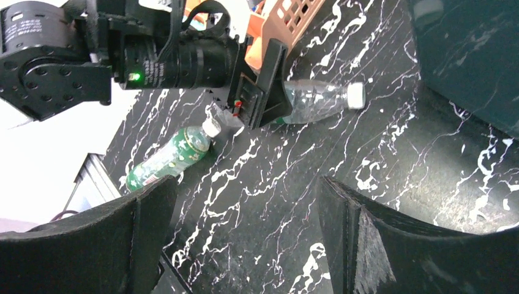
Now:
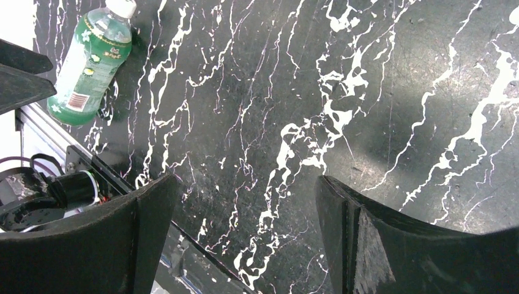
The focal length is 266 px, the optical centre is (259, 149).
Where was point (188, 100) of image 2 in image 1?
[241, 203]
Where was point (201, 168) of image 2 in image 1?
[237, 258]
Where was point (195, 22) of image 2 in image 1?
[260, 152]
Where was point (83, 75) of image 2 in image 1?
[166, 166]
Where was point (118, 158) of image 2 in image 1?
hidden
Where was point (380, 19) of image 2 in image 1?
[391, 190]
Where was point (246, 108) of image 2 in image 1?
[286, 222]
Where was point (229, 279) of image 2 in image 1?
out of view
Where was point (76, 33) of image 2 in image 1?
[174, 140]
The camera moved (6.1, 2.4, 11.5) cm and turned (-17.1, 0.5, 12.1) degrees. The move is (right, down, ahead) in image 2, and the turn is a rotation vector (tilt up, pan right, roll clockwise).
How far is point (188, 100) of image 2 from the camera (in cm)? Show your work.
Match in image 1: (241, 203)
Lens distortion: small
With the camera's turn undone = (241, 203) rotated by (17.1, -0.5, -12.1) degrees = (242, 126)
Disparity in x = 242 - 188 = 54 px
Pixels from centre = 242 - 259 = -17 px
Depth = (focal length * move right - pixels from centre * move ahead) / disparity = (266 * 6.1 - (-17) * 11.5) / 54 = (1622.6 - (-195.5)) / 54 = 1818.1 / 54 = 33.7 cm
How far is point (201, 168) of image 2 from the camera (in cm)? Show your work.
Match in image 1: (237, 258)
Lens distortion: small
With the camera's turn undone = (237, 258) rotated by (17.1, -0.5, -12.1) degrees = (250, 176)
Disparity in x = 250 - 201 = 49 px
Pixels from centre = 250 - 259 = -9 px
Depth = (focal length * move right - pixels from centre * move ahead) / disparity = (266 * 6.1 - (-9) * 11.5) / 49 = (1622.6 - (-103.5)) / 49 = 1726.1 / 49 = 35.2 cm
